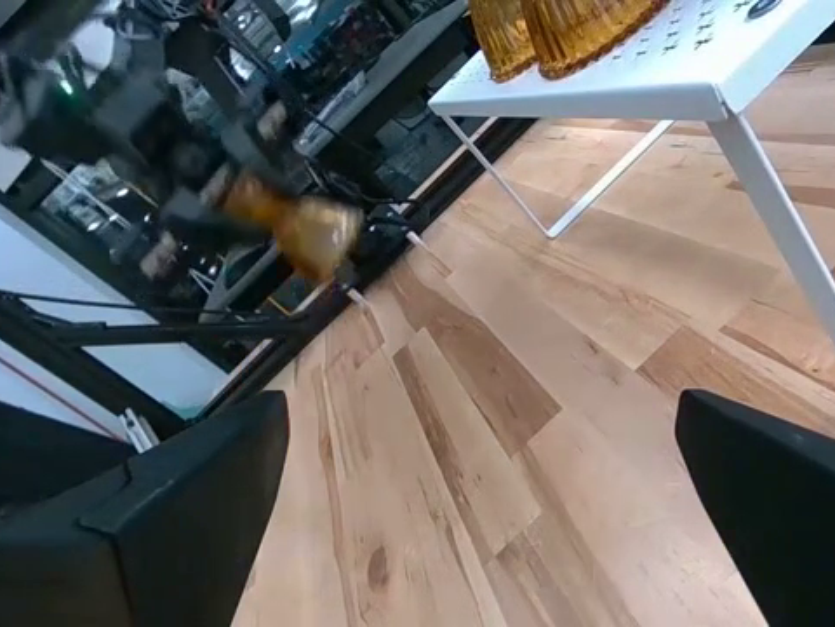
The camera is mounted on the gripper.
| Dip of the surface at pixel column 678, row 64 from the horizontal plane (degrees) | 1 |
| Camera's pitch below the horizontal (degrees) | 22 |
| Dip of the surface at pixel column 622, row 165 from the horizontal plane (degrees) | 0 |
